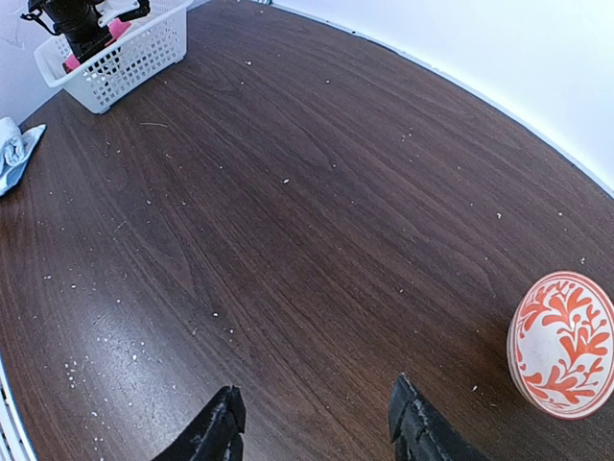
How far is pixel column 450, row 305 from where the picture was taken, in cm?
25.8cm.

Please report the distance between the lens and pixel column 515, row 135. Report lengths in cm.
35.0cm.

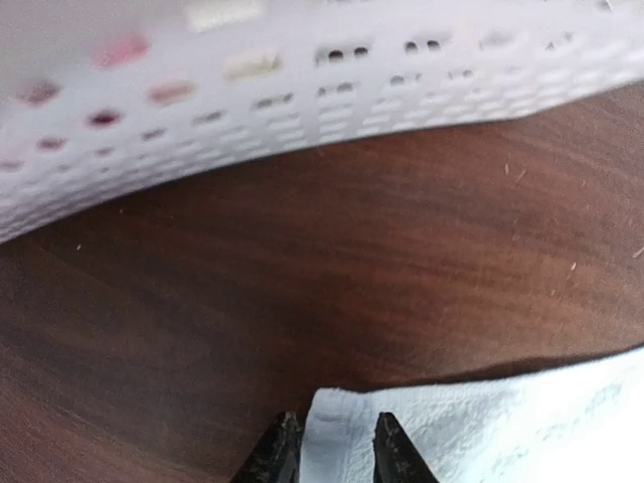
How far is pixel column 417, row 295 from where the picture was taken, in cm?
10.7cm.

Please report the distance between the lens and pixel column 578, row 238. Report lengths in cm.
10.6cm.

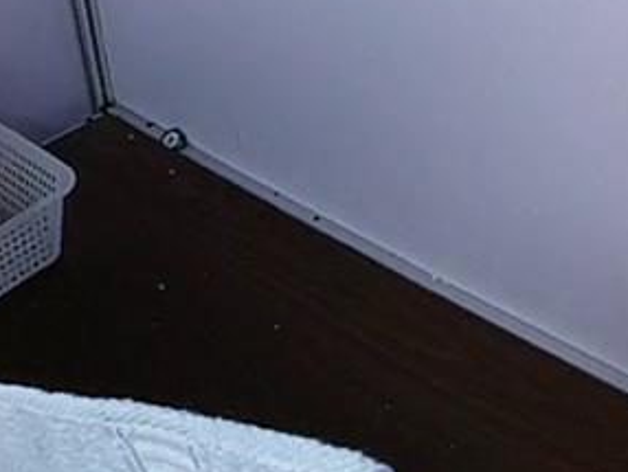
How far is pixel column 572, row 128 from where the picture was taken, in cm?
58.5cm.

Please report the distance between the lens and pixel column 260, row 80. Report lengths in cm.
84.3cm.

